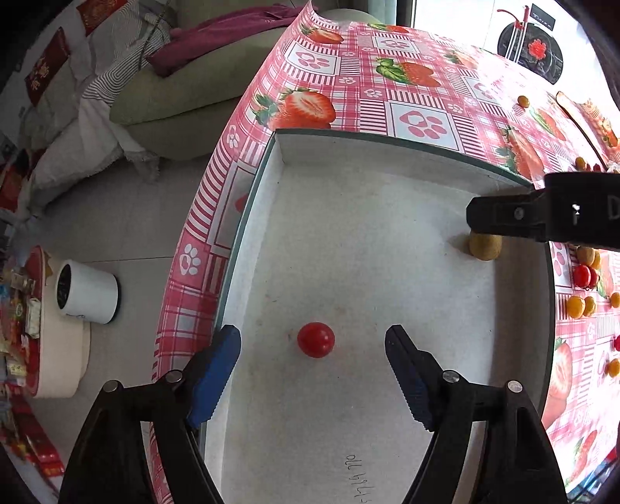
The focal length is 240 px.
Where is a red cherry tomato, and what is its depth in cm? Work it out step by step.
Pixel: (316, 339)
Edges: (303, 326), (329, 353)
Size in the image = sqrt((329 - 303)^2 + (353 - 326)^2) = 37 px
Actual size ≈ 2.0 cm
Depth = focal length * actual size / size in the image = 240 * 2.0 / 37 = 13.0 cm
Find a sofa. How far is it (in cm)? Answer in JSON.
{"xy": [174, 101], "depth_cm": 53.3}
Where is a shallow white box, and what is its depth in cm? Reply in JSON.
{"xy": [388, 163], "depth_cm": 15.7}
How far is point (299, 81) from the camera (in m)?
0.21
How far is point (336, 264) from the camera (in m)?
0.15
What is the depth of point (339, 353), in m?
0.13
